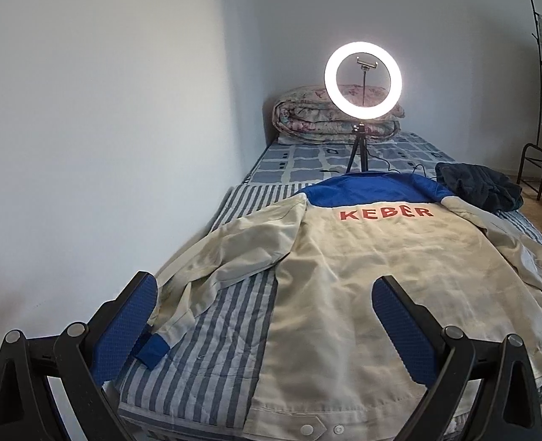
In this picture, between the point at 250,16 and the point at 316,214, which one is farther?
the point at 250,16

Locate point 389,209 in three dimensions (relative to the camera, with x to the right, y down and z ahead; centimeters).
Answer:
(34.3, -2.9, 69.8)

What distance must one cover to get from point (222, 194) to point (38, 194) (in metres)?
0.649

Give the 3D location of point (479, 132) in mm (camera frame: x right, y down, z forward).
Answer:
(1881, -740, 1669)

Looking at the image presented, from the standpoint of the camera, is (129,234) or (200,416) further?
(129,234)

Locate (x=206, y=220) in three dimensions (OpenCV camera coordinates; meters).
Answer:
(-0.183, 0.001, 0.722)

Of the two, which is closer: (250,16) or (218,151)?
(218,151)

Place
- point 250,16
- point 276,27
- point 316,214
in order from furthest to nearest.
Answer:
point 276,27, point 250,16, point 316,214

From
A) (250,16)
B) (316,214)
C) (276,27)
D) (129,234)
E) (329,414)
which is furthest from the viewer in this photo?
(276,27)

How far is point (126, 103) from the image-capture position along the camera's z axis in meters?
0.353

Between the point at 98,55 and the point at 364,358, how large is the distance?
23.01 inches

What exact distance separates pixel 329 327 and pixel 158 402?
0.921ft

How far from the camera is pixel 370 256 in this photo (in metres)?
0.517

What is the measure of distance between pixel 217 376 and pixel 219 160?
0.638 metres

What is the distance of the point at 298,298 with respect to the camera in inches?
17.20

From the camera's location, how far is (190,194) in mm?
617

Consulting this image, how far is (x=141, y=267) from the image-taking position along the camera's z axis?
42.6 cm

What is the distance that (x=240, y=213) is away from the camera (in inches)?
30.77

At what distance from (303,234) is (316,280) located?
165 millimetres

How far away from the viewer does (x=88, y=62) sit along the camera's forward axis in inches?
9.69

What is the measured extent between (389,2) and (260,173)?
69.97 inches

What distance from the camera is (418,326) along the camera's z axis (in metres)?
0.077

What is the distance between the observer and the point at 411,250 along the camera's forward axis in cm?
51.8
